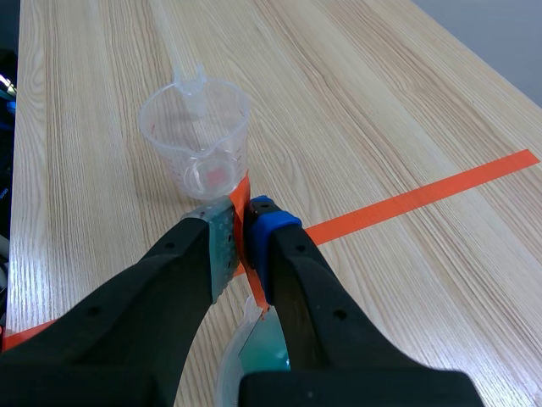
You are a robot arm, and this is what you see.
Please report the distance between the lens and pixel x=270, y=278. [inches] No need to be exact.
4 in.
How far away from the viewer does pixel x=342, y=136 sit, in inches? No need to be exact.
15 in.
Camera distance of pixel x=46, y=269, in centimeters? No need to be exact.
30 cm.
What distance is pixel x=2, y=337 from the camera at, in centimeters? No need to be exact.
27 cm.
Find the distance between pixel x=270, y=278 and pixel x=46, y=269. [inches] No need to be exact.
11 in.
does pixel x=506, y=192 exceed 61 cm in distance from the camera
No.
